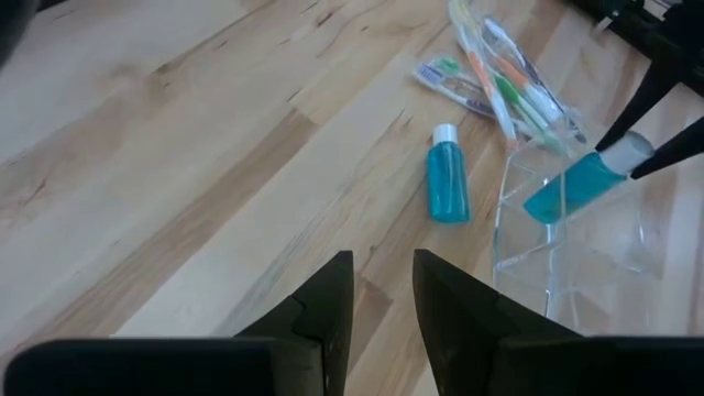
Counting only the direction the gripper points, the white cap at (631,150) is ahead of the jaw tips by 122 millimetres.
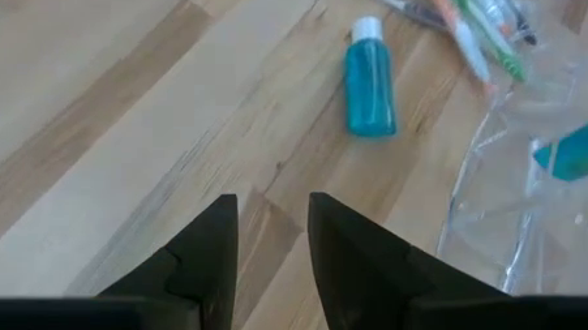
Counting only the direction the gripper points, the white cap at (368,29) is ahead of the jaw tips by 226 millimetres.
